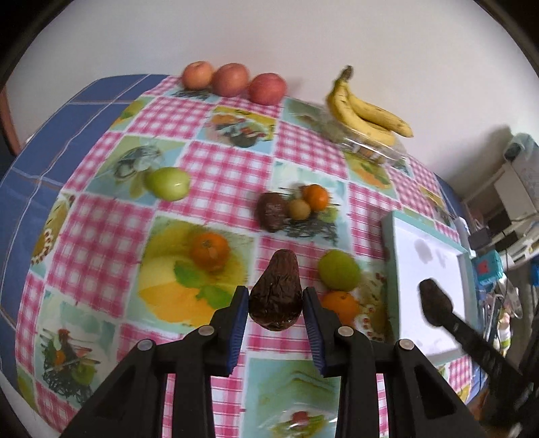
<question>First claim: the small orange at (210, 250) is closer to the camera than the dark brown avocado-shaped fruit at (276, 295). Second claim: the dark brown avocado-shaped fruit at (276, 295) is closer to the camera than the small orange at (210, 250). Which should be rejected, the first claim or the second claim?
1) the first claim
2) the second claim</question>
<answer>1) the first claim</answer>
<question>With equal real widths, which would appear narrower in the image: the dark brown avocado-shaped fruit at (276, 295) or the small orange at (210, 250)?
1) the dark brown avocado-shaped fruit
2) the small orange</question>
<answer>2) the small orange</answer>
